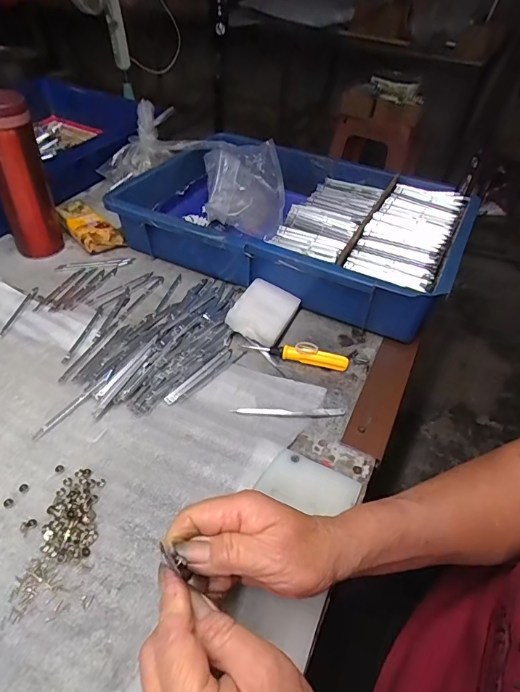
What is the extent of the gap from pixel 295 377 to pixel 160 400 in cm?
13.6

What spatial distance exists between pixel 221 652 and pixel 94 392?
10.49 inches

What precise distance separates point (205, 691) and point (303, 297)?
1.251 ft

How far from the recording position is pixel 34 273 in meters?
0.542

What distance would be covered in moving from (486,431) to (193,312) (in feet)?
3.222

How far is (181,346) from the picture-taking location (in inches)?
17.52

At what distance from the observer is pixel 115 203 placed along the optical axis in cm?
52.7

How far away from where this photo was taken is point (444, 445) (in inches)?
44.57

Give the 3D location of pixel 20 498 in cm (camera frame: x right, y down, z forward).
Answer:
(-18.8, 12.0, 33.9)

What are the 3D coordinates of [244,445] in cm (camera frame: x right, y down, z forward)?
(-1.4, 8.6, 37.5)

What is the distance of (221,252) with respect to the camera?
1.636ft

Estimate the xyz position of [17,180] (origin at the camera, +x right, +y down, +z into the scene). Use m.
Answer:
(-0.281, -0.192, 0.499)

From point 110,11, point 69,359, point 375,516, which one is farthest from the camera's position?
point 110,11

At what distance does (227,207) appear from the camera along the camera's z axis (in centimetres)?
58.9

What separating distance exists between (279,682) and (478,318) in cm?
131.6

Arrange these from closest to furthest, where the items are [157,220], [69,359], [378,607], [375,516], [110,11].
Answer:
[375,516] → [378,607] → [69,359] → [157,220] → [110,11]

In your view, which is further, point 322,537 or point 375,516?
point 375,516

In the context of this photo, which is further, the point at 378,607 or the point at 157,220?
the point at 157,220

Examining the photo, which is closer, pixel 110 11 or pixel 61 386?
pixel 61 386

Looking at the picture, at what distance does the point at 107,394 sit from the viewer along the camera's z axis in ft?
1.312

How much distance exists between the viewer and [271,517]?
0.817ft

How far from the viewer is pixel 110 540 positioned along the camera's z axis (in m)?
0.321

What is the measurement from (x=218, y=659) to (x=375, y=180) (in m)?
0.591
